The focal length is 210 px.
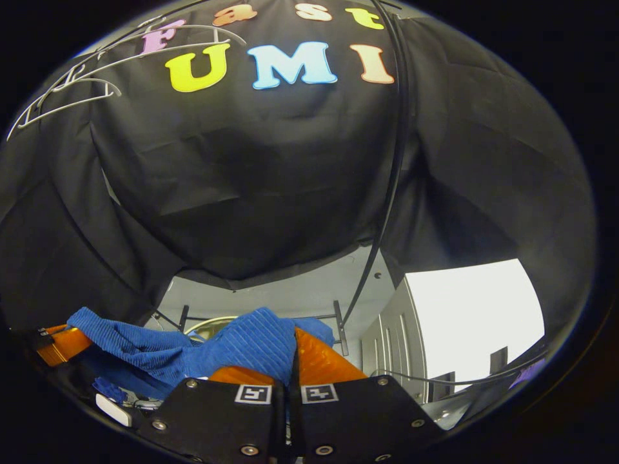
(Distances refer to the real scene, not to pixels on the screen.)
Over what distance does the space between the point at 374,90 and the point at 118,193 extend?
4.909 feet

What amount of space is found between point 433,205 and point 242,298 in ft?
3.942

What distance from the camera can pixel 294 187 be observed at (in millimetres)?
1006

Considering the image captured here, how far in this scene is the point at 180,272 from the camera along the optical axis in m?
1.182

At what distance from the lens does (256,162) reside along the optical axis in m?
0.886

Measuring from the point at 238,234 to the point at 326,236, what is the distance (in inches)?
21.03

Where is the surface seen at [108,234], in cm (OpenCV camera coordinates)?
(-104.1, 0.4, 69.9)

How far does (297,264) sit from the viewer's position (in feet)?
4.321

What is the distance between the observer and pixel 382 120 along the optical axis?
87.2 cm

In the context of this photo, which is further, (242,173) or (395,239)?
(395,239)

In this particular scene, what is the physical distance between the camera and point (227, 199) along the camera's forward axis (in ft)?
3.157

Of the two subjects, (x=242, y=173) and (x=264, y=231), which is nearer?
(x=242, y=173)

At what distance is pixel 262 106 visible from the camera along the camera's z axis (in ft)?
2.423

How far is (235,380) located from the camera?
0.250 feet

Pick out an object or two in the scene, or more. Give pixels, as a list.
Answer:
- blue ribbed garment (253, 345)

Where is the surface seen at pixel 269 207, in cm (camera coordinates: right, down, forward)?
(-20.1, -14.5, 103.8)

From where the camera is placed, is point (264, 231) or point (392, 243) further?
point (392, 243)

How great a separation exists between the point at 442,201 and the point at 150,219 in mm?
1582
